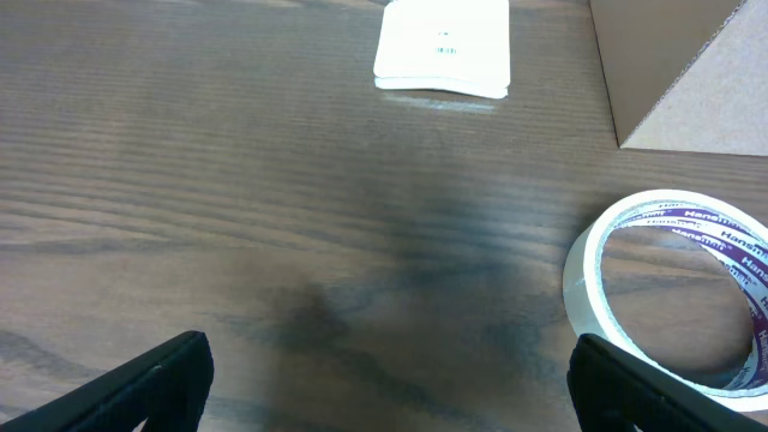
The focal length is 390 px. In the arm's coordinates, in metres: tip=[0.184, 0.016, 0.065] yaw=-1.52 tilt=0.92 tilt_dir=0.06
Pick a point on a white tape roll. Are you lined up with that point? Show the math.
White tape roll: pixel (681, 211)
Spot straight below the gripper: (388, 379)
Offset right in the image ≈ 0.133 m
Offset up in the image ≈ 0.068 m
Image right, in the arm's axes = (cos(yaw), sin(yaw)) = (cos(-1.52), sin(-1.52)) = (0.051, -0.999)
Image up, in the arm's axes = (-sin(yaw), cos(yaw)) = (0.999, 0.051)
Move = offset right × image right + offset up × image up = 0.133 × (0.051, -0.999) + 0.068 × (0.999, 0.051) = (0.075, -0.129) m
Target = tip + move = (0.184, 0.016) + (0.075, -0.129) = (0.259, -0.113) m
Distance to move = √(0.075² + (-0.129)²) = 0.149 m
Lined up (within 0.02 m)? 0.149 ≥ 0.02, so no
